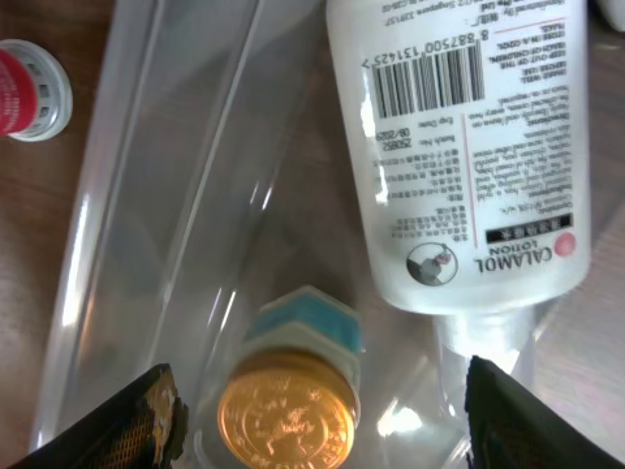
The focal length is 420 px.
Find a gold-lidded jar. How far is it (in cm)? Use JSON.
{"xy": [289, 399], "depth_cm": 11.5}
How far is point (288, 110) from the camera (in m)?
0.145
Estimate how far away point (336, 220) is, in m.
0.154
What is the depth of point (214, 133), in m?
0.151
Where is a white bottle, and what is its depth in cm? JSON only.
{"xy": [460, 71], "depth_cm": 10.2}
